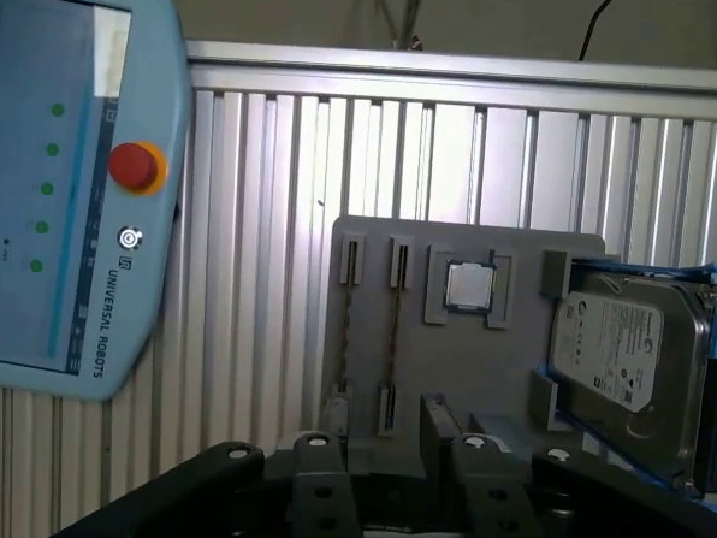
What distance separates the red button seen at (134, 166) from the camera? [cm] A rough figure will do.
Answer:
That's 31 cm.
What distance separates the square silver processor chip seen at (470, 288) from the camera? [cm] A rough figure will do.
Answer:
That's 35 cm.
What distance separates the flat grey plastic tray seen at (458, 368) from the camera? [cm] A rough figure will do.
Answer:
That's 36 cm.
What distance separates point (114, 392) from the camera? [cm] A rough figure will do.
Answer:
That's 34 cm.
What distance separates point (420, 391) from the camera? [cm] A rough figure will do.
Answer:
That's 36 cm.
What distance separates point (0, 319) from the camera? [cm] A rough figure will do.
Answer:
That's 33 cm.
